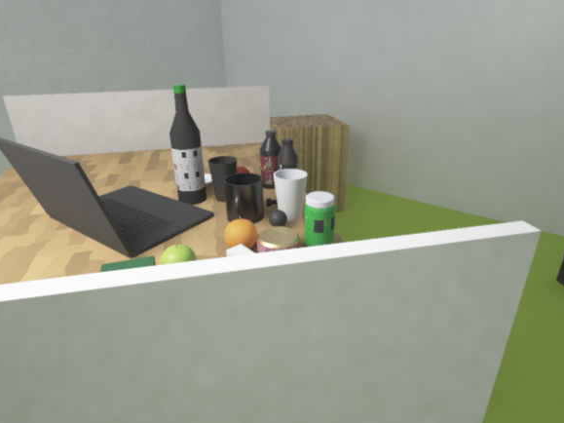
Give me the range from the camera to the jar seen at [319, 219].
It's roughly 27.8 inches from the lens.
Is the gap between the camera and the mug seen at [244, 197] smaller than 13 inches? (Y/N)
N
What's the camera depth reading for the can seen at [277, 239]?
Around 28.0 inches.
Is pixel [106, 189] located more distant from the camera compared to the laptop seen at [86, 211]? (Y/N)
Y
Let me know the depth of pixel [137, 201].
It's 37.5 inches away.
